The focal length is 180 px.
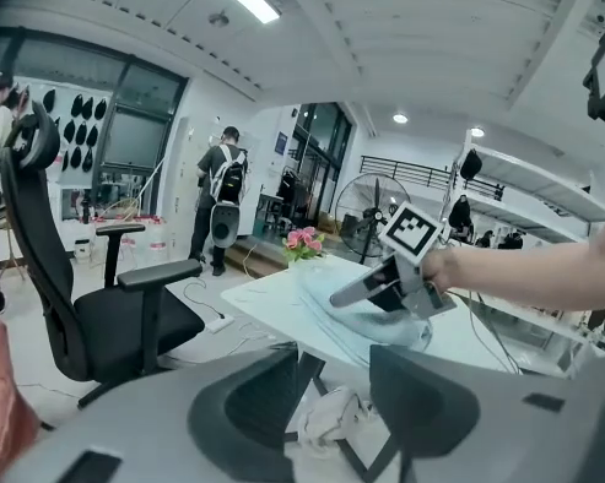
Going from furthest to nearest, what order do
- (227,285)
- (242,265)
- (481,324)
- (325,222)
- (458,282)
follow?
(325,222)
(242,265)
(227,285)
(481,324)
(458,282)

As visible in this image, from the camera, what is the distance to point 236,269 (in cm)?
239.1

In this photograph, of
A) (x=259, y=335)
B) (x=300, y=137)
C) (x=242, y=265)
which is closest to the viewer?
(x=259, y=335)

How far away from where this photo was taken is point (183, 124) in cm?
205.6

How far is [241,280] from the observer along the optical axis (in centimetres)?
213.2

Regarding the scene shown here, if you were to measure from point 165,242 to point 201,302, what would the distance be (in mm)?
1142

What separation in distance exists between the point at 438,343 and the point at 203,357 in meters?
1.29

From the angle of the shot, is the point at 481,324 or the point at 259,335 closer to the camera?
the point at 481,324

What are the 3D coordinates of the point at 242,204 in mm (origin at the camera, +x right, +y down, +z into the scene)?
(-980, -611, 3005)

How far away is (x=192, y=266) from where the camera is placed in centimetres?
52.5

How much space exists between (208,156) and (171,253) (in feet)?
4.33

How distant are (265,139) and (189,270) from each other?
3.69 meters

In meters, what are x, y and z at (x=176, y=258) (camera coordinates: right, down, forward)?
(-1.726, 0.196, 2.339)

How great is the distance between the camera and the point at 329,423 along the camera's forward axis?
0.61 meters

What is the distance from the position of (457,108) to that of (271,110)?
3.21 meters

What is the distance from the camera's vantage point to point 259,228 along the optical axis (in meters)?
3.38

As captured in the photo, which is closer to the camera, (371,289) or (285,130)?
(371,289)

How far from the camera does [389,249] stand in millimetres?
238

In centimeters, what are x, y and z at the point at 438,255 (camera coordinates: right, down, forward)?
(19.6, 1.8, 22.4)

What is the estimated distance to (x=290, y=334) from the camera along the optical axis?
290 mm

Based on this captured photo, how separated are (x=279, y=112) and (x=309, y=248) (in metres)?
4.09

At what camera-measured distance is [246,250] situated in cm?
275.5

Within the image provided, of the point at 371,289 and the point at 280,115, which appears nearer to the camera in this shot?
the point at 371,289
